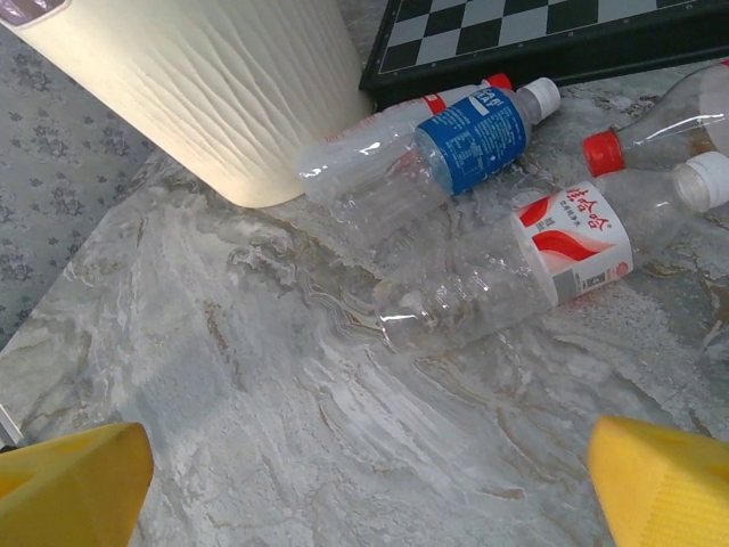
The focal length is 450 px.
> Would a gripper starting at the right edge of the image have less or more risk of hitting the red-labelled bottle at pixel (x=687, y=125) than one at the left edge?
more
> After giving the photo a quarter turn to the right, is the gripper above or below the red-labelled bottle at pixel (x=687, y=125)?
above
